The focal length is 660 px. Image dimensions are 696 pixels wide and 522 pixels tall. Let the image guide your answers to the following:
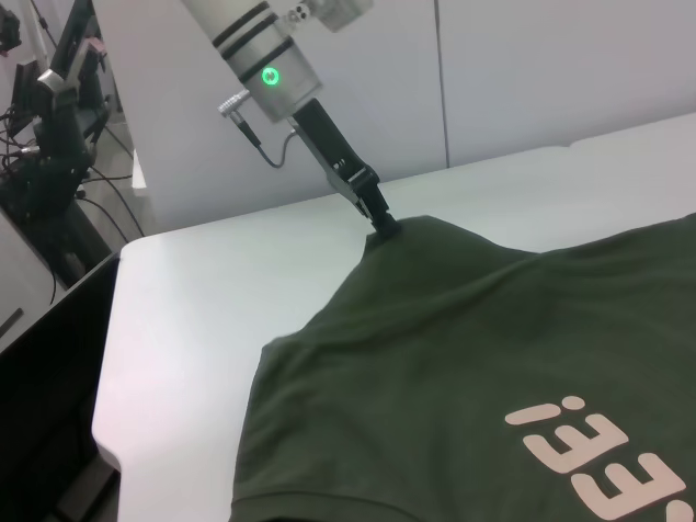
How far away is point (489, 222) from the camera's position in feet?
2.38

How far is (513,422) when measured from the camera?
1.398ft

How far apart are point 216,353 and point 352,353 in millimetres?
129

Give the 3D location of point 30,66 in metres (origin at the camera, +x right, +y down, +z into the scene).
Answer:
(-0.817, -0.501, 1.734)

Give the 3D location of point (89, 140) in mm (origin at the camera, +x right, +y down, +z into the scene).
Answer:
(-766, -356, 1993)

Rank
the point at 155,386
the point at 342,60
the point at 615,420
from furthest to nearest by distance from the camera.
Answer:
the point at 342,60, the point at 155,386, the point at 615,420

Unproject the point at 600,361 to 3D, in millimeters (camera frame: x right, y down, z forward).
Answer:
(177, 71, 468)

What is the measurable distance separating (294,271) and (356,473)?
31.9 cm

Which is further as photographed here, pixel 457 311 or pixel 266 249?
pixel 266 249

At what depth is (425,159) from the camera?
913 mm

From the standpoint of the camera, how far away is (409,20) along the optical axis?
0.83 m

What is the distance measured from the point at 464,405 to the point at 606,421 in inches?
3.51

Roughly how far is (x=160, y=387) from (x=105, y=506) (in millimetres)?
271

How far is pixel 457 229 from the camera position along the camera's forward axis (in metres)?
0.68

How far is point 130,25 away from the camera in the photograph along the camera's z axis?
0.78 meters

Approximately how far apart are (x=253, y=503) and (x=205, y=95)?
1.866 feet

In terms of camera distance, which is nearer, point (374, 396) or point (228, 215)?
point (374, 396)

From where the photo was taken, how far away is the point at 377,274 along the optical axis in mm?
631

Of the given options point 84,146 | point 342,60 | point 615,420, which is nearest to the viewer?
point 615,420

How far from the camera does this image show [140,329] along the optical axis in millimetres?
631

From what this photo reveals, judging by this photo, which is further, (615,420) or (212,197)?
(212,197)

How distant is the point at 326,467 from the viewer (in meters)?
0.41

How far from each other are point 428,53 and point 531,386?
0.53m
